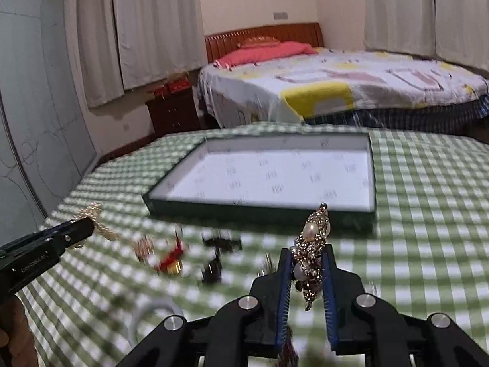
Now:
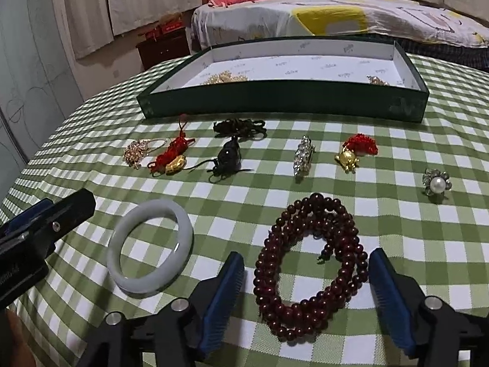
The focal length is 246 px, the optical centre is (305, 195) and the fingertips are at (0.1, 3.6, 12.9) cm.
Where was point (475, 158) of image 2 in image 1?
[415, 264]
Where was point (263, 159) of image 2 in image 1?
[237, 270]
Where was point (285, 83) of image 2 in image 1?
[256, 209]
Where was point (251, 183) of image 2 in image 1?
[226, 291]
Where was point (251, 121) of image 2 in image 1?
[229, 239]
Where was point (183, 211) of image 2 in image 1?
[179, 310]
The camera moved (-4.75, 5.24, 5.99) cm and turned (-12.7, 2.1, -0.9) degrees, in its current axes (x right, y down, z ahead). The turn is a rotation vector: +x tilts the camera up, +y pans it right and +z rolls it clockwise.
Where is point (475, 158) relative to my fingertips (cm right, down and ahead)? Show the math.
Same point in image 1: (415, 264)
Lens distortion: too large to triangulate
Estimated depth ~ 17.7 cm
Right of the camera ~ 15.1 cm
Down from the camera ~ -3.3 cm
Offset = (right, down, depth) - fingertips = (15.1, -3.3, 17.7) - (0.1, 3.6, 12.9) = (15.0, -6.9, 4.8) cm
Is that point where the fingertips would close? no
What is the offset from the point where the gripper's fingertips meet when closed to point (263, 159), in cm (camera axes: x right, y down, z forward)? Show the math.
Same point in image 1: (237, 270)
Lens distortion: too large to triangulate
Estimated depth ~ 18.6 cm
Right of the camera = (x - centre x) * depth / focal length = (263 - 305) * 18.6 / 246 = -3.2 cm
Down from the camera = (y - centre y) * depth / focal length = (159 - 195) * 18.6 / 246 = -2.7 cm
Offset = (right, down, depth) - fingertips = (-3.2, -2.7, 18.6) - (0.1, 3.6, 12.9) = (-3.3, -6.3, 5.7) cm
Is that point where the fingertips would close? no
